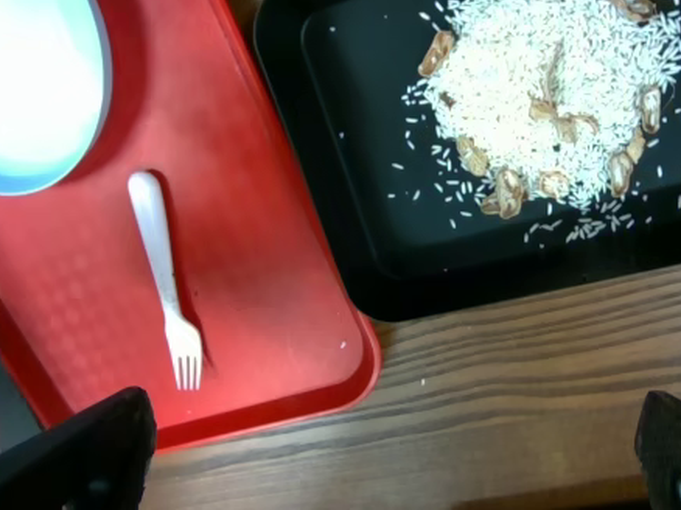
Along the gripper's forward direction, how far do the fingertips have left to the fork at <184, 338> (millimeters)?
Approx. 222 mm
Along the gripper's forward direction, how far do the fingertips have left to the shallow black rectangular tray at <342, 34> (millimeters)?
Approx. 226 mm
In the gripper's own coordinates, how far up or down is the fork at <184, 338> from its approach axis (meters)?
0.150 m down
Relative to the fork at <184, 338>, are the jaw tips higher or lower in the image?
Lower
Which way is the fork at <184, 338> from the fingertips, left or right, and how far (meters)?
0.152 m to the left
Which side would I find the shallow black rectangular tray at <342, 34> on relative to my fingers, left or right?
Left
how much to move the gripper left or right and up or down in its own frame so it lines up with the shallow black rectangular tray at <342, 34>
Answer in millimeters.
30 mm to the left / 53 mm up
